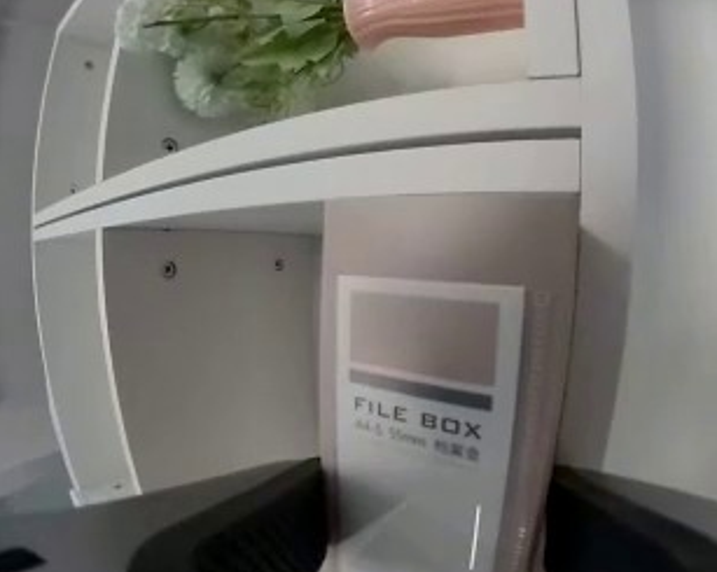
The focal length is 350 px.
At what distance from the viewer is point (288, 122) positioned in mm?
133

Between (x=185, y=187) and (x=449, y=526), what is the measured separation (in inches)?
7.23

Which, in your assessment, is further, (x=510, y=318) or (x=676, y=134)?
(x=676, y=134)

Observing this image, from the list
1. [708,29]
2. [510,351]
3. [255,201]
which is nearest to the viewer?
[510,351]

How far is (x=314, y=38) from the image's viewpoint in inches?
8.99

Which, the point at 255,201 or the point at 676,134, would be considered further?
the point at 676,134

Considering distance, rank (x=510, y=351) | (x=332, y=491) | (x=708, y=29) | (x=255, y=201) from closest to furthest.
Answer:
(x=510, y=351)
(x=332, y=491)
(x=255, y=201)
(x=708, y=29)

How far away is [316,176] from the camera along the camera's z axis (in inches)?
4.96

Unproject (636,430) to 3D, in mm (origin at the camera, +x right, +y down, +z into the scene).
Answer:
(265, 144, 258)

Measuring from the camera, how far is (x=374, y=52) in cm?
38.6

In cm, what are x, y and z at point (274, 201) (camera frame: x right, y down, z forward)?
(-3.3, -3.3, 13.9)

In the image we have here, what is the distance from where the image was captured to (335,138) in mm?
120

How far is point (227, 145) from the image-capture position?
0.508 feet

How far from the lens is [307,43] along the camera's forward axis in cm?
22.9

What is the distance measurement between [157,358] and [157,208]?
0.159 meters

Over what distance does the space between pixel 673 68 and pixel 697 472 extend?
404 millimetres

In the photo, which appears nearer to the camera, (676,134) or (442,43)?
(676,134)

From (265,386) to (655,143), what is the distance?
1.553 ft

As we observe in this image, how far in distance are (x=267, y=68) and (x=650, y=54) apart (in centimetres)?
34.4

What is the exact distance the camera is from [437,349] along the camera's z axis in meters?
0.071

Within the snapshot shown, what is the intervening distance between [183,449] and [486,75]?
0.474 meters

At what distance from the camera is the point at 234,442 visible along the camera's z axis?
36.4cm

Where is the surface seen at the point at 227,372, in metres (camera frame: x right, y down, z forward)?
(-0.136, 0.087, 0.358)
